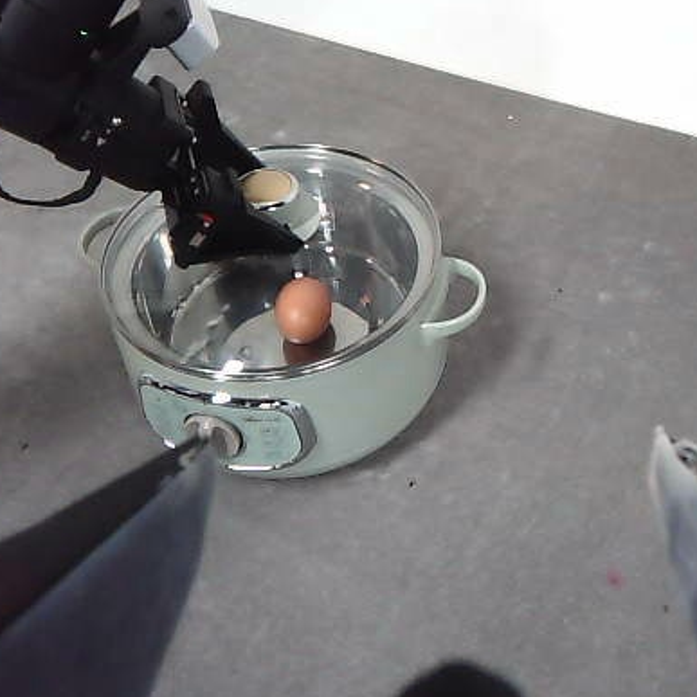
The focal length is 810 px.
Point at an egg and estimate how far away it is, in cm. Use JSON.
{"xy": [303, 298], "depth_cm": 60.3}
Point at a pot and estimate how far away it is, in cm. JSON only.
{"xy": [283, 409], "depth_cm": 51.3}
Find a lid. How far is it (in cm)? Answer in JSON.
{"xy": [200, 319], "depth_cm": 64.5}
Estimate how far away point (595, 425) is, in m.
0.631
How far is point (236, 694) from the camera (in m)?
0.501
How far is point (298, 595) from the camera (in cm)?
54.1
